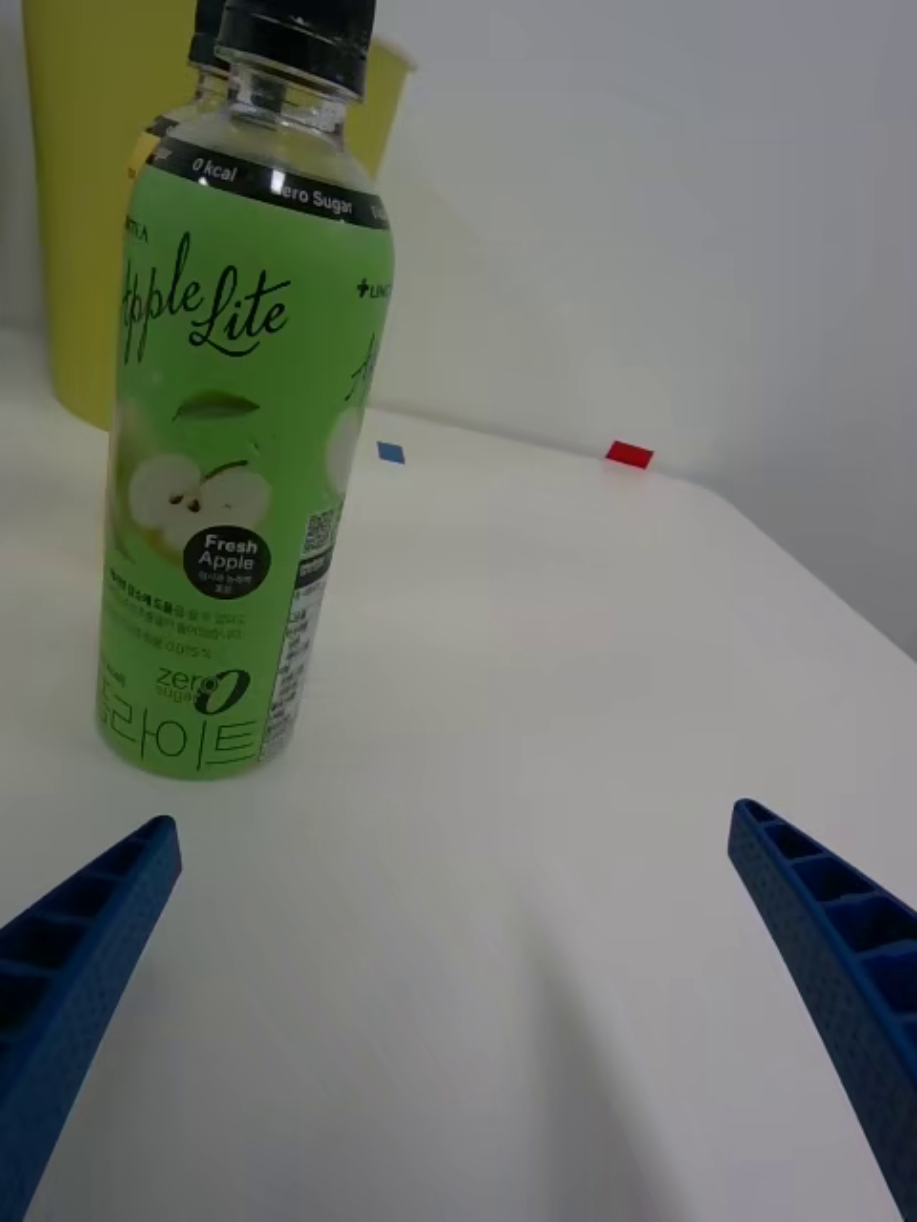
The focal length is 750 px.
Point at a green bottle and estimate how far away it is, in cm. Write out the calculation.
Position in the image: (239, 442)
Edge pixels: (117, 378), (367, 396)
Size in the image = √((367 - 117)² + (396 - 378)²) = 251 px
True size ≈ 6.0 cm
Depth = focal length · true size / size in the image = 750 · 6.0 / 251 = 17.9 cm
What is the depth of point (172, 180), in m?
0.153
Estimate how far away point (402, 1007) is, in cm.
18.9
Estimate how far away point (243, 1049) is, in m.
0.170
